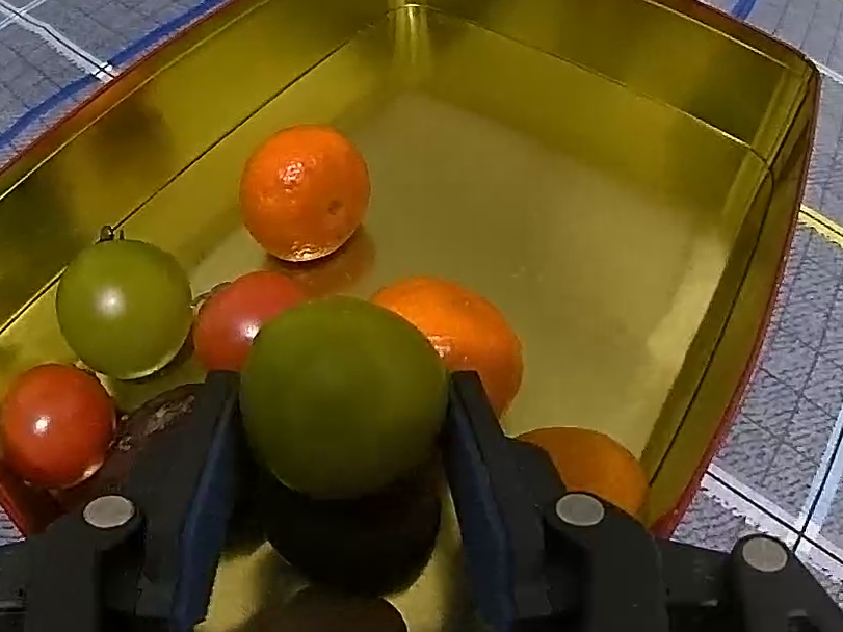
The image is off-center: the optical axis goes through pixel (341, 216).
Q1. What is the 3D position of the tangerine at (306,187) relative to the camera, given as x, y, z in cm with axes x right, y down, z forward?
A1. (-0.8, -1.0, 16.7)

